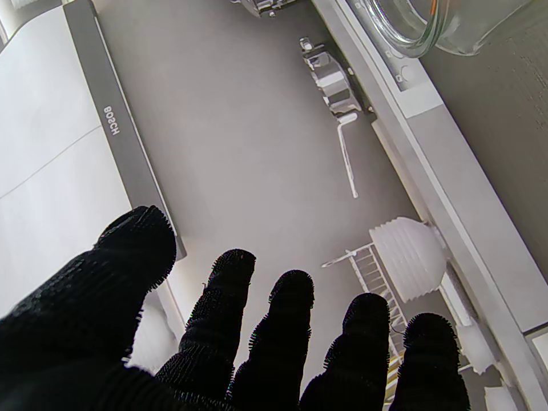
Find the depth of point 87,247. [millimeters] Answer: around 468 millimeters
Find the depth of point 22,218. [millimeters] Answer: around 505 millimeters
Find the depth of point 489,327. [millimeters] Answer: around 413 millimeters
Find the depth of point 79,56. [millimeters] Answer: around 512 millimeters
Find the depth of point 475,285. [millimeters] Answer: around 422 millimeters
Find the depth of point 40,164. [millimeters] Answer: around 507 millimeters
